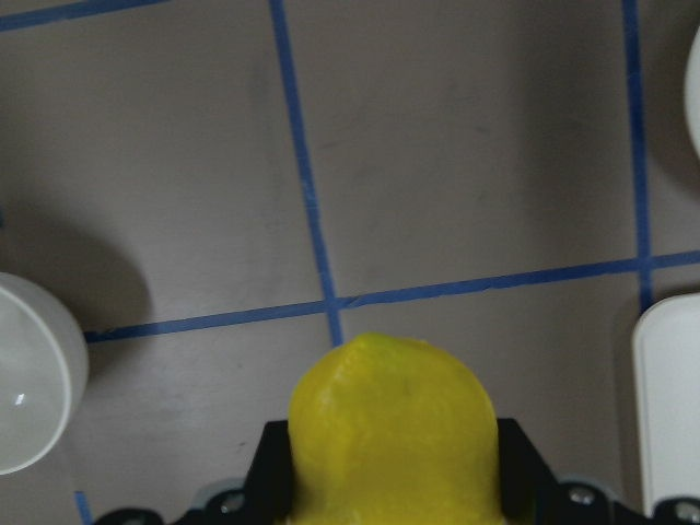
From where this photo was taken, how far away is the point at (x=467, y=106)?
~14.2 in
From where this photo was taken, how far away is the point at (x=568, y=296)?
~15.3 in
From where this photo was taken, how far away is the point at (x=286, y=59)?
~14.1 in
From where this photo was taken, how far away is the point at (x=451, y=100)?
~14.2 in
From where this photo was taken, how far away is the point at (x=318, y=203)?
~15.0 in
From where this photo was taken, how far away is the point at (x=448, y=458)?
~4.9 in
what is distance of the point at (x=513, y=291) to the camera
~15.3 in
Straight-line distance, the point at (x=286, y=59) to the point at (x=467, y=106)?
~5.2 in
